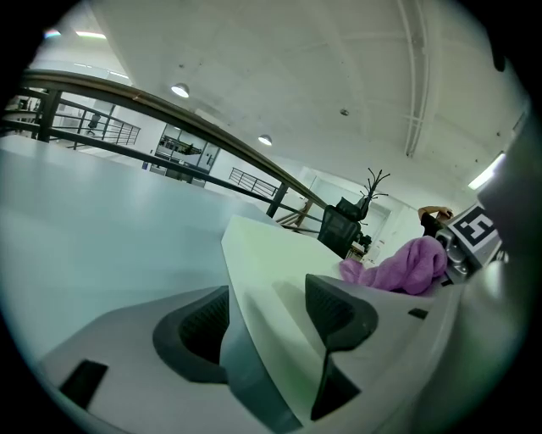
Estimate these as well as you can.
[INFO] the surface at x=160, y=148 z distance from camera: 4774 mm
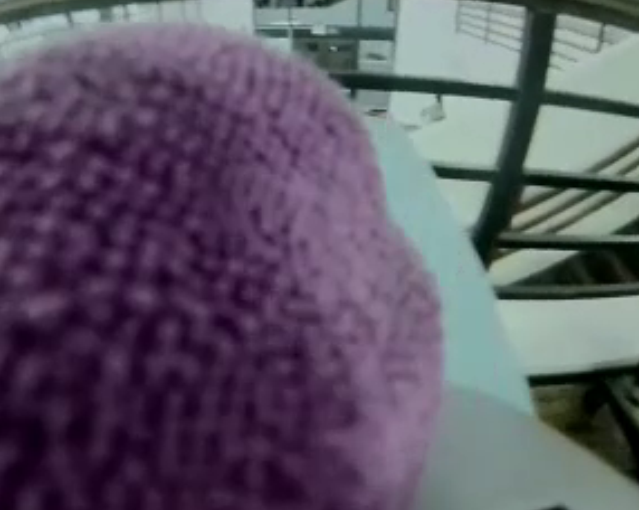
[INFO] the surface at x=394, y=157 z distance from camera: 446 mm
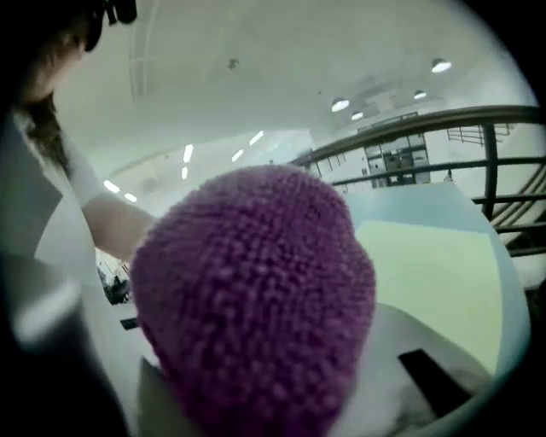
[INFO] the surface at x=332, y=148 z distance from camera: 611 mm
